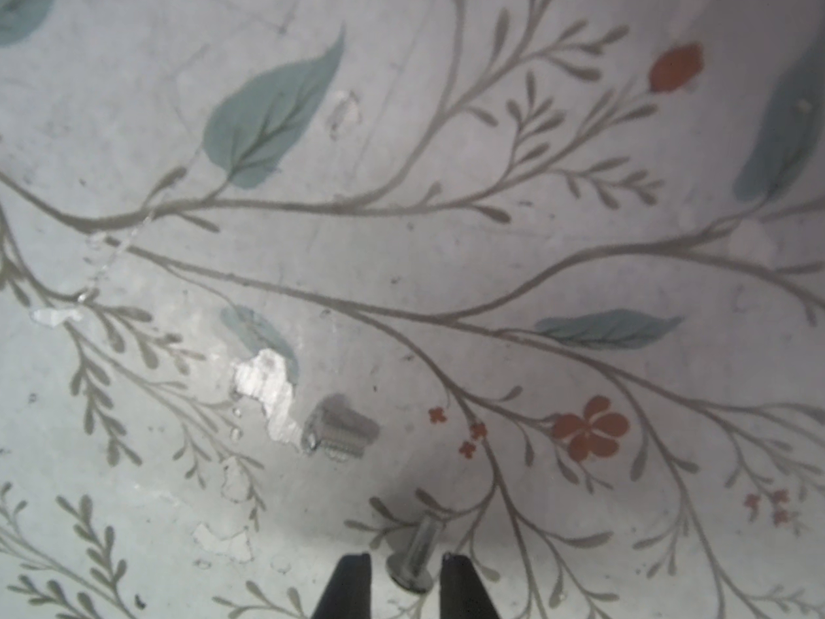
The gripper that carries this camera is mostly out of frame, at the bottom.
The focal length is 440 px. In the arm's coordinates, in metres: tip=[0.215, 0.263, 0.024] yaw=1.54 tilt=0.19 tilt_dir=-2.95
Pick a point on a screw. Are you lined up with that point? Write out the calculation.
Screw: at (406, 565)
Going straight down, the gripper lands at: (408, 538)
Offset right in the image ~ -0.001 m
Offset up in the image ~ -0.007 m
Image right, in the arm's axes = (cos(yaw), sin(yaw)) = (cos(1.54), sin(1.54)) = (0.031, 1.000)
Image up, in the arm's axes = (-sin(yaw), cos(yaw)) = (-1.000, 0.031)
Move = offset right * image right + offset up * image up = -0.001 * (0.031, 1.000) + (-0.007) * (-1.000, 0.031) = (0.007, -0.001) m
New position = tip + move = (0.215, 0.263) + (0.007, -0.001) = (0.222, 0.262) m
Length of the move = sqrt(0.007**2 + (-0.001)**2) = 0.007 m
Lined up (within 0.02 m)? 0.007 < 0.02, so yes
